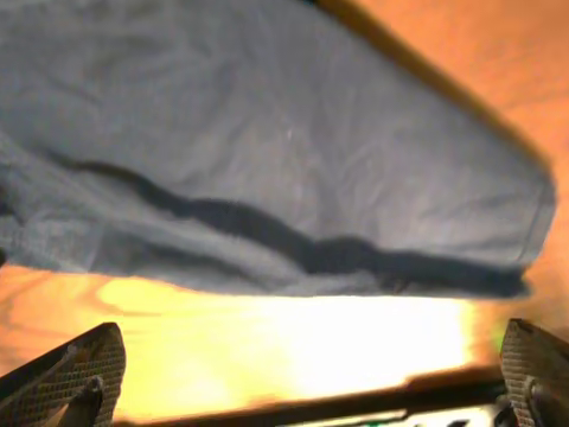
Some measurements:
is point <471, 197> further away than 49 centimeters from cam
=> Nope.
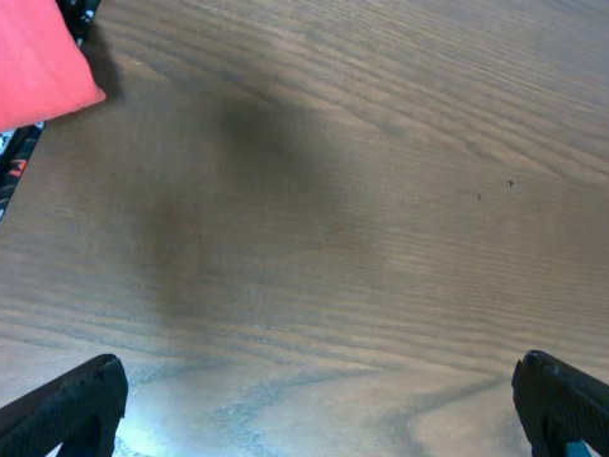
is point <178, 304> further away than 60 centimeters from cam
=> Nope.
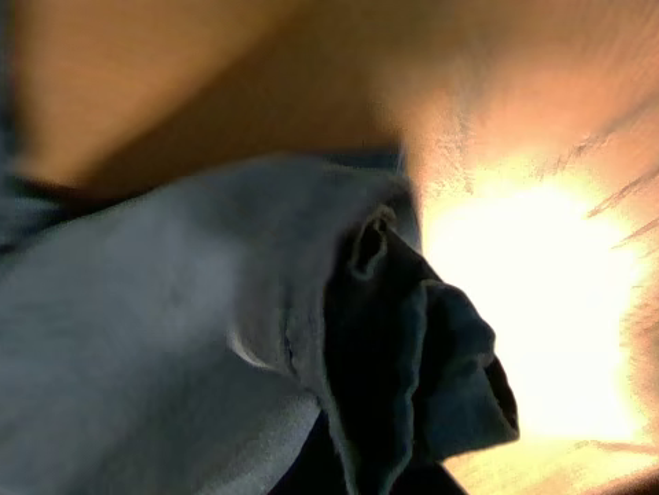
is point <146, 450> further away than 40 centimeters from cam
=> Nope.
